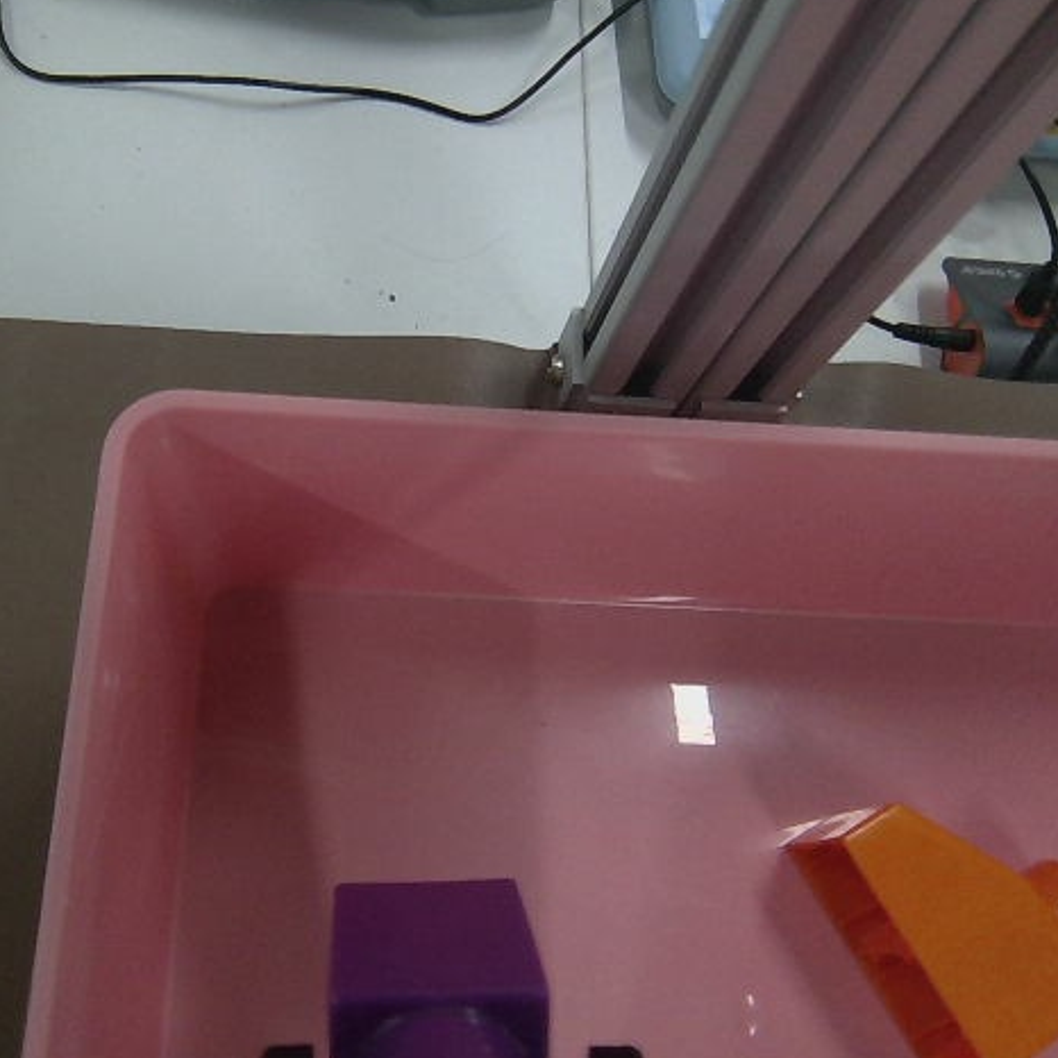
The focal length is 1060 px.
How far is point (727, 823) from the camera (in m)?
0.291
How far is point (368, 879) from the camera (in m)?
0.280
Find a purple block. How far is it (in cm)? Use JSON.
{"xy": [437, 970], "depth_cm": 14.6}
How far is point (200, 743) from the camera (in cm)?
28.9
